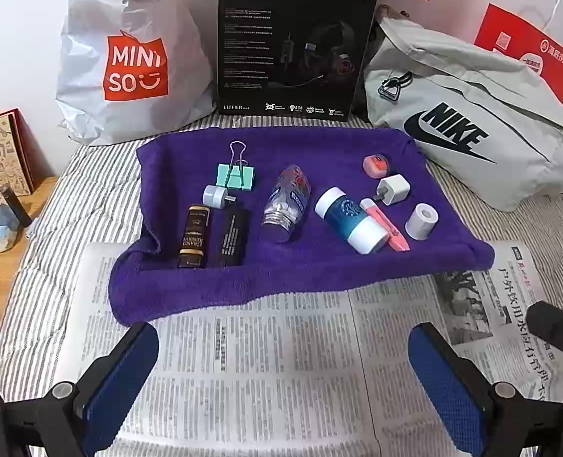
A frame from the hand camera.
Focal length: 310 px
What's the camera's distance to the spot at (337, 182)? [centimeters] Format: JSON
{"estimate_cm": 36.8}

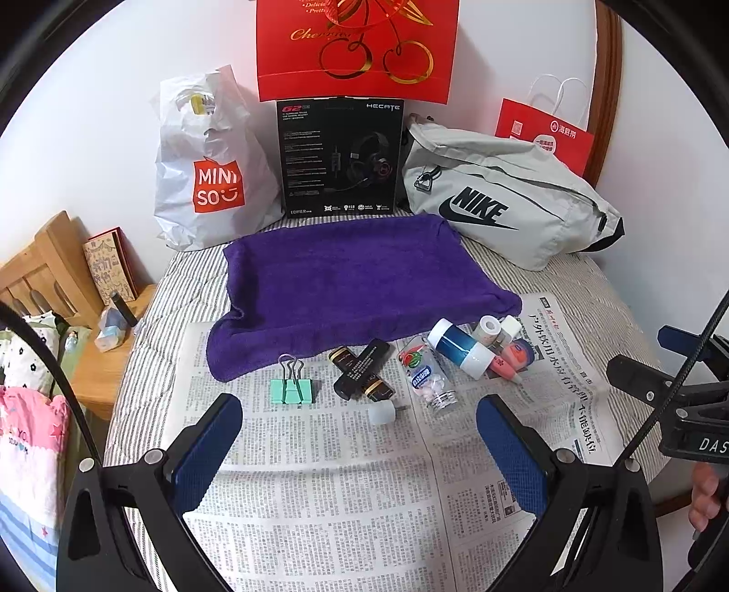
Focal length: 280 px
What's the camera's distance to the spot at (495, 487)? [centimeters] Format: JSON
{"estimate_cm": 20.4}

